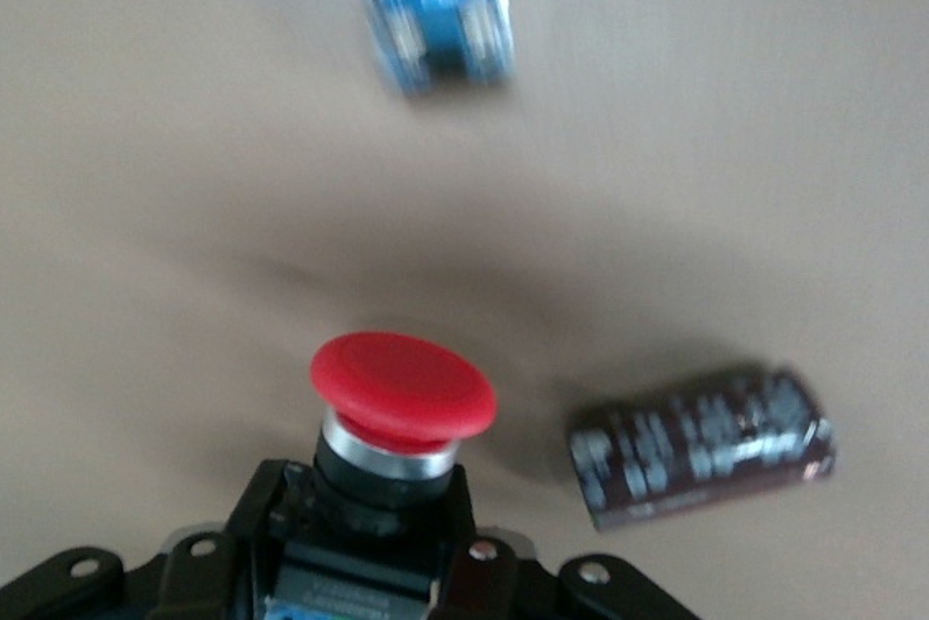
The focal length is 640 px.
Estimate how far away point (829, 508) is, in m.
0.183
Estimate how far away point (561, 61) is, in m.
0.163
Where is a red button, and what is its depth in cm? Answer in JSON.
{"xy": [403, 388], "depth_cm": 12.3}
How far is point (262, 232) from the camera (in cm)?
18.4
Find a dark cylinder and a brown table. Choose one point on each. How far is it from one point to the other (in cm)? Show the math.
Dark cylinder: pixel (699, 451), depth ≈ 15.8 cm
Brown table: pixel (74, 168), depth ≈ 18.7 cm
Difference across the image ≈ 18.7 cm
Depth difference = 18.7 - 15.8 = 2.9 cm
Distance = √(difference across the image² + depth difference²) = √(18.7² + 2.9²) = 18.9 cm
